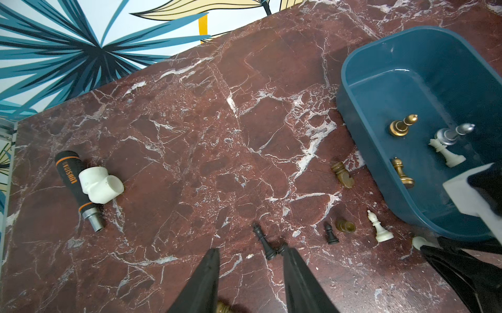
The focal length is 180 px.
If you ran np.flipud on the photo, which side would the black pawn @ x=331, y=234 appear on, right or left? right
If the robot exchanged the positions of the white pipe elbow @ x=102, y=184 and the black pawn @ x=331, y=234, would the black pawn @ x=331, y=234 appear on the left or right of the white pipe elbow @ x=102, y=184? left
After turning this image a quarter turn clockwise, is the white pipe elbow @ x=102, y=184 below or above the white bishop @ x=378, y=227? above
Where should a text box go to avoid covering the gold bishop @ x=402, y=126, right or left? left
